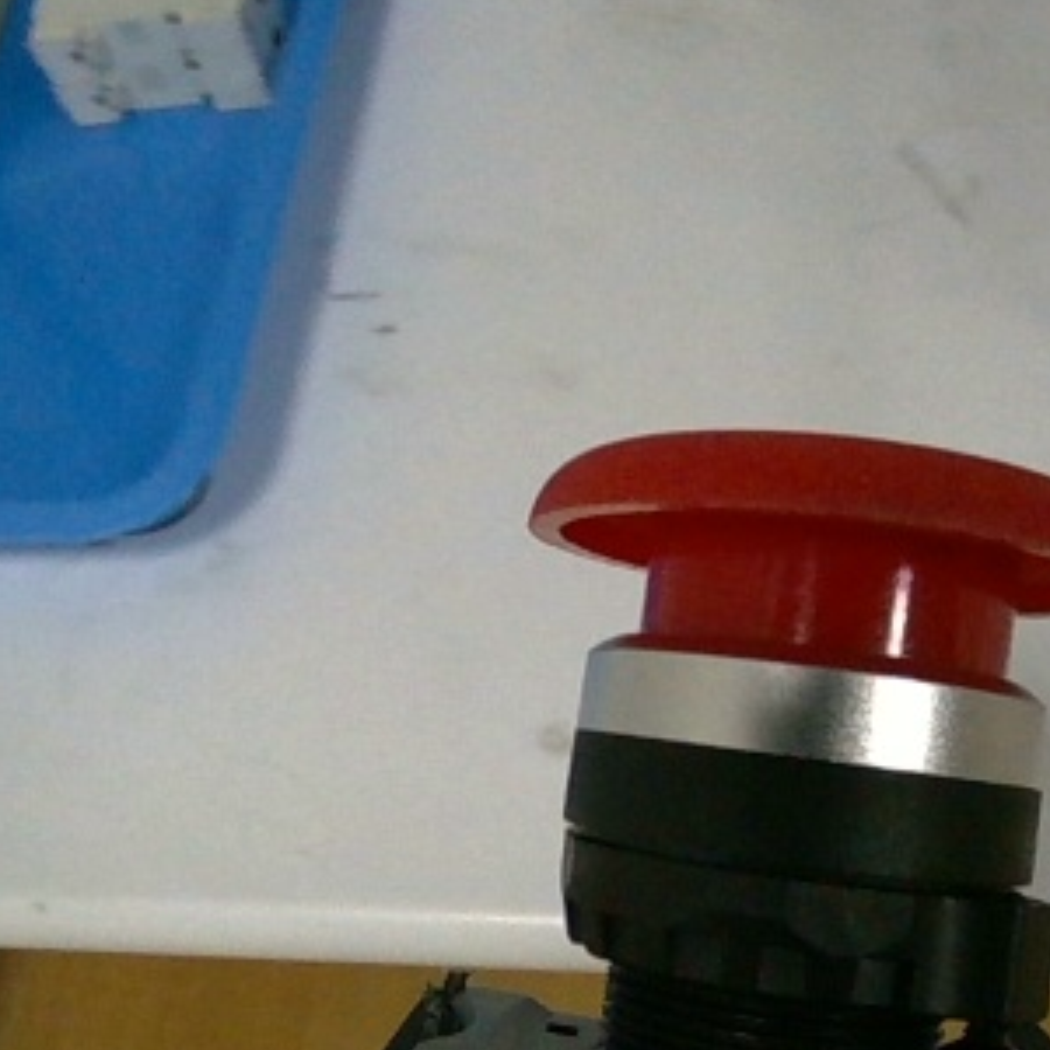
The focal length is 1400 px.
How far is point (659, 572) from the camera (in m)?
0.08
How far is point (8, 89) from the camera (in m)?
0.53
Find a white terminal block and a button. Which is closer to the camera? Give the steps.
White terminal block: at (166, 26), depth ≈ 47.8 cm
Button: at (841, 530), depth ≈ 7.8 cm
Depths: 7.8 < 47.8
Closer to the camera: button
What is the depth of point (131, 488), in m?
0.38
